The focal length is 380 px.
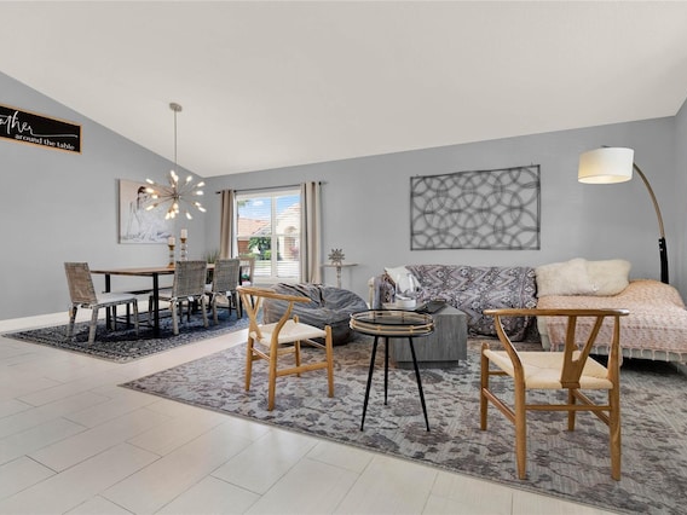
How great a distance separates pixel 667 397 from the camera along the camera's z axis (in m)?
2.45

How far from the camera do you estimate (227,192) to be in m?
6.95

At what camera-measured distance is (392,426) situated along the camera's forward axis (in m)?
2.06

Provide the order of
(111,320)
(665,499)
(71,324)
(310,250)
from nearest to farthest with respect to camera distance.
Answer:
1. (665,499)
2. (71,324)
3. (111,320)
4. (310,250)

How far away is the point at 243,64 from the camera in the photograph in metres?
3.91

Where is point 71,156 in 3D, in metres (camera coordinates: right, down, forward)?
(-3.72, -1.39, 5.23)

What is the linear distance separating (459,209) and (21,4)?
503 centimetres

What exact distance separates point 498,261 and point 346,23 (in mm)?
3292

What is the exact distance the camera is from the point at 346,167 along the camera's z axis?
587 cm

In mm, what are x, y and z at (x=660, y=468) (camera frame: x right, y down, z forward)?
(1381, 917, 1641)

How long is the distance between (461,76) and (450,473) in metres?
3.51

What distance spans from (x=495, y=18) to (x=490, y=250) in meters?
2.74

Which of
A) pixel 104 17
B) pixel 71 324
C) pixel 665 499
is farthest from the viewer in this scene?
pixel 71 324

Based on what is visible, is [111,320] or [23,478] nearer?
[23,478]

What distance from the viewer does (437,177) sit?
5.22m

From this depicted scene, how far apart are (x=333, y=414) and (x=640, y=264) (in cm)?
404

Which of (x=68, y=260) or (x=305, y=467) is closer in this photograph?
(x=305, y=467)

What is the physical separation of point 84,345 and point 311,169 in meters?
3.90

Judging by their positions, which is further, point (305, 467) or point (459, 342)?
point (459, 342)

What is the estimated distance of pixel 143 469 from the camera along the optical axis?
1693 mm

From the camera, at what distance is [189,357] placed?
3451 millimetres

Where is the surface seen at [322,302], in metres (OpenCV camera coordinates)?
(-0.22, 0.47, 3.94)

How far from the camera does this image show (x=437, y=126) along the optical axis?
186 inches
